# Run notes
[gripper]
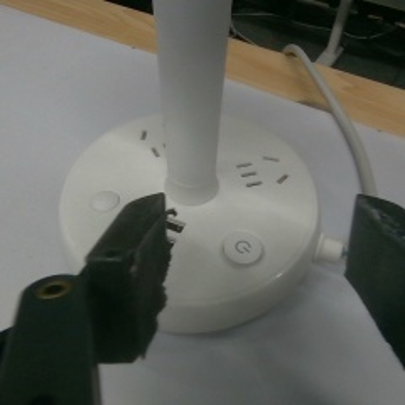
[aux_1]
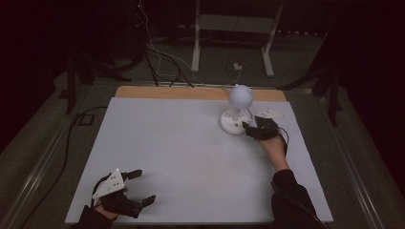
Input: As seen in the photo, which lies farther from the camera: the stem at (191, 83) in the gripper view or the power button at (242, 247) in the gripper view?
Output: The power button.
